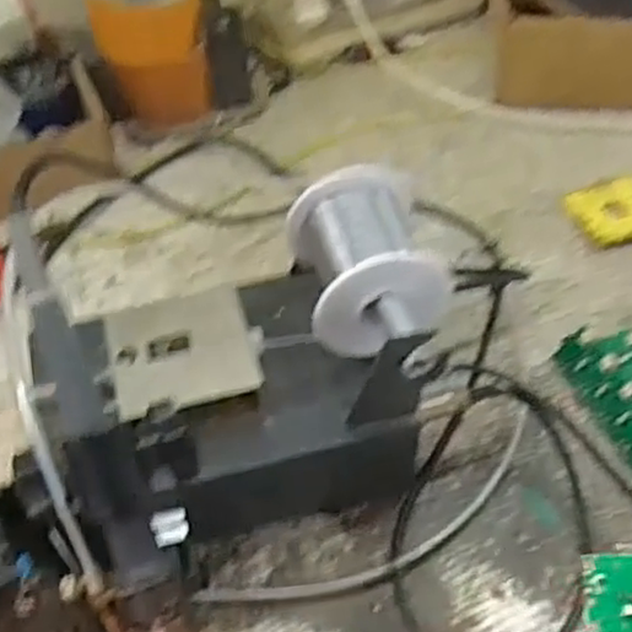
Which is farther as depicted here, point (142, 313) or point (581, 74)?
point (581, 74)

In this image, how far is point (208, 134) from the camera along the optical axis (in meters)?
0.623

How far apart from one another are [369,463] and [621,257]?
0.228 m

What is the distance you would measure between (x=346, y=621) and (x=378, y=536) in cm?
4.8

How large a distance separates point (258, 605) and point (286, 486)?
0.063 m

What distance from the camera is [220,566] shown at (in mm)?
417

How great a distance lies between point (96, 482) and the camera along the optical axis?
284 mm

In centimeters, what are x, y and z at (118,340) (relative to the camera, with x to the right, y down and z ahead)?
(-9.5, 1.2, 39.0)

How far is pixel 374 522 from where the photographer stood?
1.416 ft

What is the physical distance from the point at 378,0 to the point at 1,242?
1.171 ft

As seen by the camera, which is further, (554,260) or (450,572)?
(554,260)

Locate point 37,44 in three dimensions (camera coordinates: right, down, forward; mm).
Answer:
(-201, -196, 594)

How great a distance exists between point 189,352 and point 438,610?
0.176m

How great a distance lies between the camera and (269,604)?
407 mm

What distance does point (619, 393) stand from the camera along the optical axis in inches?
17.90

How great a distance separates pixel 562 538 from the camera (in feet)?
1.381

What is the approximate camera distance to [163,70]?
0.604 metres

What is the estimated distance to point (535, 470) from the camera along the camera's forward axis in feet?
1.458

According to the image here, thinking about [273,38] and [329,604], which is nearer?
[329,604]

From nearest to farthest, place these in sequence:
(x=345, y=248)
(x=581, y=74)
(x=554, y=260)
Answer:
(x=345, y=248) < (x=554, y=260) < (x=581, y=74)

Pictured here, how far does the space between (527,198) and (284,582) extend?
1.035 ft

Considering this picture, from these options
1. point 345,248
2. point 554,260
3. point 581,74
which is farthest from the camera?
point 581,74

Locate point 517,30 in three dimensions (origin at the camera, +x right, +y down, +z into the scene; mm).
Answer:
(142, -202, 605)
